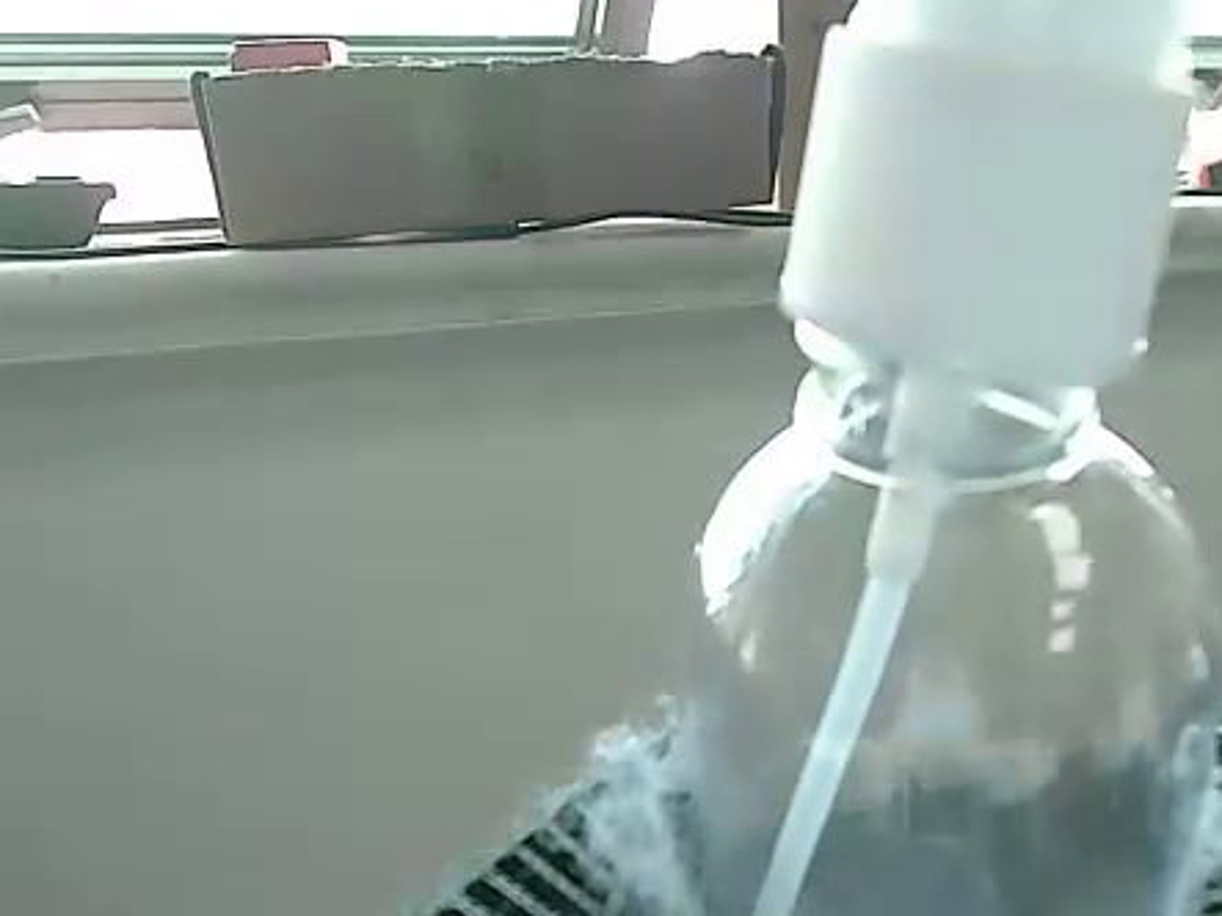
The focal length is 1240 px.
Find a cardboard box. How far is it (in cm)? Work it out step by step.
Pixel: (415, 147)
Edge pixels: (209, 161), (776, 124)
Span in the image = √((776 - 209)² + (161 - 124)²) = 568 px
True span ≈ 17.9 cm
Depth = focal length · true span / span in the image = 1240 · 17.9 / 568 = 39.1 cm
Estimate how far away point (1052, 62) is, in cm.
8.4
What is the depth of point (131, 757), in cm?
43.7
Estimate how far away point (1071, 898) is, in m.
0.11
